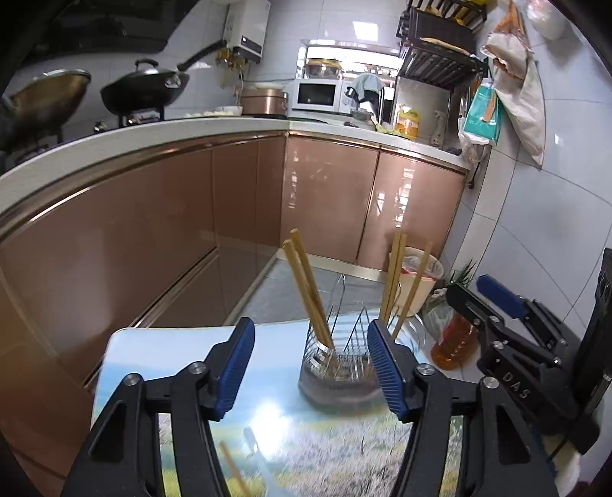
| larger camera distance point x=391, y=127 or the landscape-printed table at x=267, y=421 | point x=391, y=127 |
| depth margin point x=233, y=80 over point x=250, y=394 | 88.6 cm |
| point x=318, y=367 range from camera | 27.3 cm |
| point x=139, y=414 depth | 5.0 cm |
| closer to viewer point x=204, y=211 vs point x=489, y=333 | point x=489, y=333 |
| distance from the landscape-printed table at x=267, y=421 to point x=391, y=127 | 165.9 cm |
